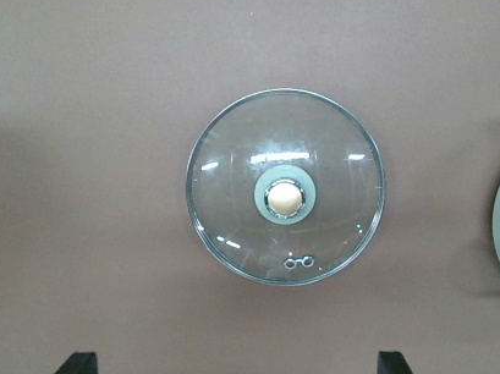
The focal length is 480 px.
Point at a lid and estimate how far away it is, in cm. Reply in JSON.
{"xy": [286, 187], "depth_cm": 56.2}
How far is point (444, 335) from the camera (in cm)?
60.3
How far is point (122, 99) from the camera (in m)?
0.562
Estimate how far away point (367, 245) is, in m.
0.587
